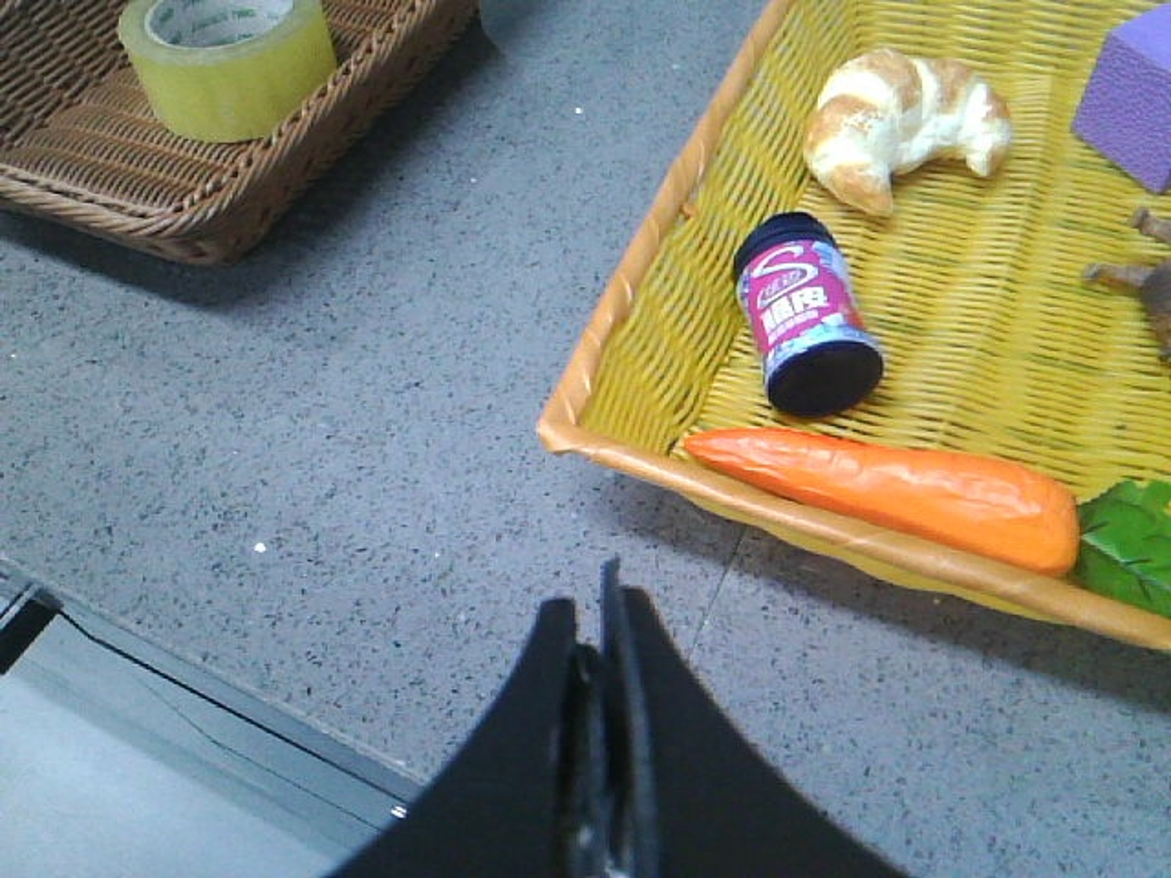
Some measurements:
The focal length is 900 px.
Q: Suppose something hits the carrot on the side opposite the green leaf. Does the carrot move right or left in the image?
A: right
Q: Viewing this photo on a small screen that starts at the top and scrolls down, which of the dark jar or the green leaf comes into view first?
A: the dark jar
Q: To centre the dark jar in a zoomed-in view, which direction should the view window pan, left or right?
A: right
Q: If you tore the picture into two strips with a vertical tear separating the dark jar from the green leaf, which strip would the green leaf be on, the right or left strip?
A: right
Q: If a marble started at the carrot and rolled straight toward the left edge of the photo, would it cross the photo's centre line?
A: yes
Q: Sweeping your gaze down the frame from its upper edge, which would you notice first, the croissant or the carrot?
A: the croissant
